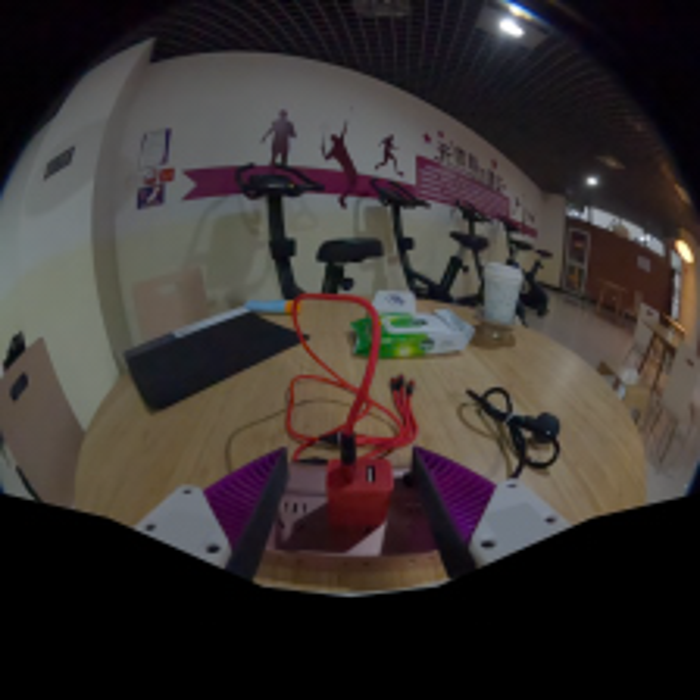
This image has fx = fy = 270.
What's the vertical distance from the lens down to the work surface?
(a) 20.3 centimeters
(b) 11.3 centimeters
(a) 20.3 centimeters
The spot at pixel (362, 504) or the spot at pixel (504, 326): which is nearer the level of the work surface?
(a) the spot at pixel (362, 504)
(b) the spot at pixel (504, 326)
(b) the spot at pixel (504, 326)
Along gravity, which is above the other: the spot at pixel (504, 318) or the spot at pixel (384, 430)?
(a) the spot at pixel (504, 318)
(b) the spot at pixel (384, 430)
(a) the spot at pixel (504, 318)
